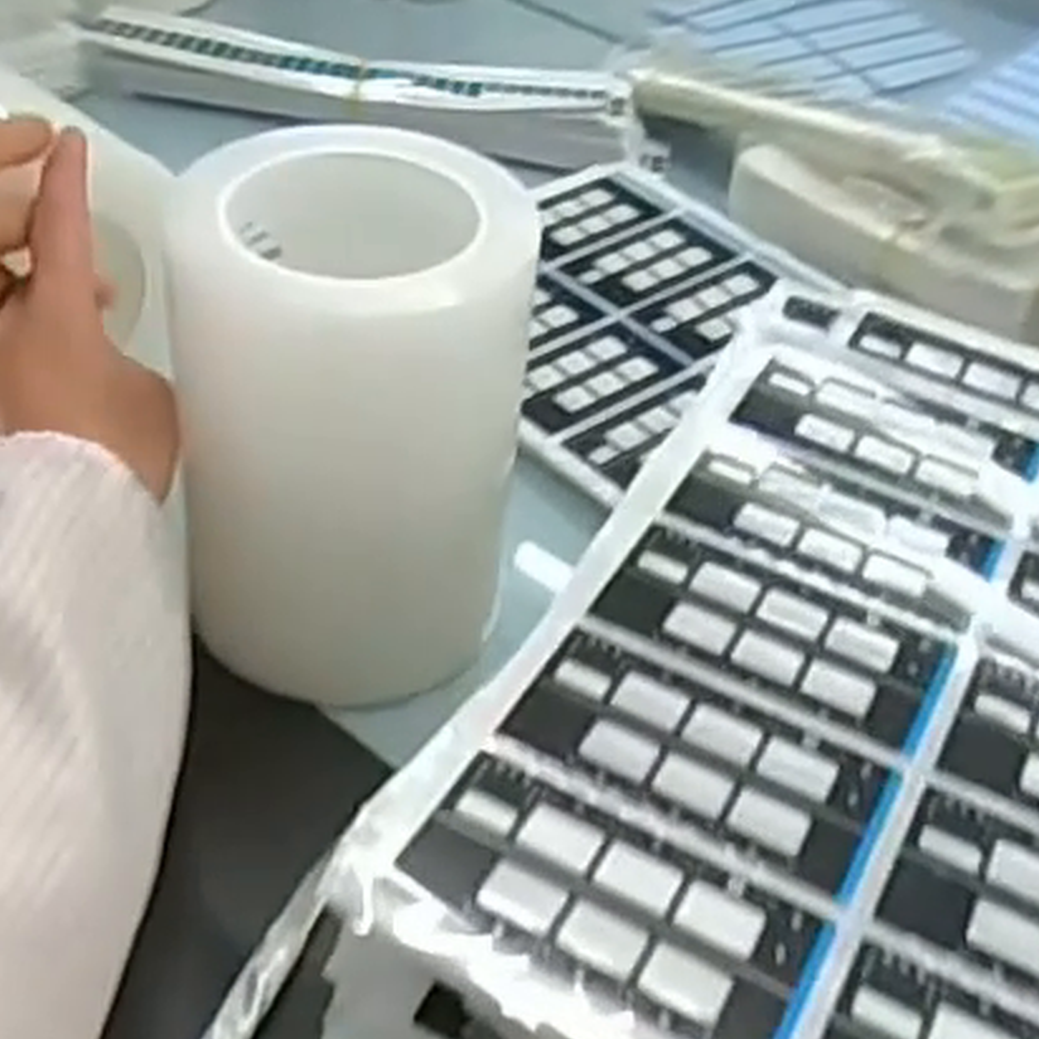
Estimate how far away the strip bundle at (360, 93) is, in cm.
84.0
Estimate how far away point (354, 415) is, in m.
0.45
